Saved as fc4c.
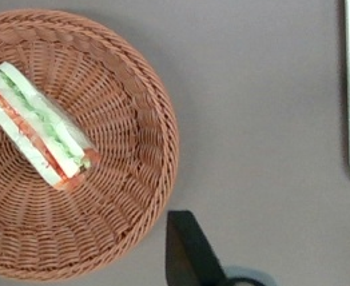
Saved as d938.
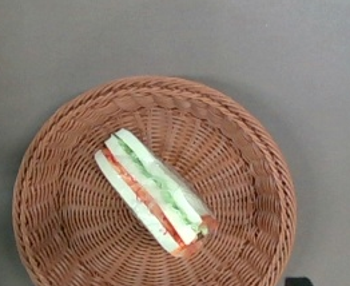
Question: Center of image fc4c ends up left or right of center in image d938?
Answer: Right

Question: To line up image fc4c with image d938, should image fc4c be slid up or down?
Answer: Down

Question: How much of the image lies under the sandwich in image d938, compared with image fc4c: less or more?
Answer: Less

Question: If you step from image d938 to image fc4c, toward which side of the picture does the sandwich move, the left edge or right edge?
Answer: Left edge

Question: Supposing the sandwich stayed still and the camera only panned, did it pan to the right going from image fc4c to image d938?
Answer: No

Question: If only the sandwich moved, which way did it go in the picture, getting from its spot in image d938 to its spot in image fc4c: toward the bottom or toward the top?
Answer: Toward the top

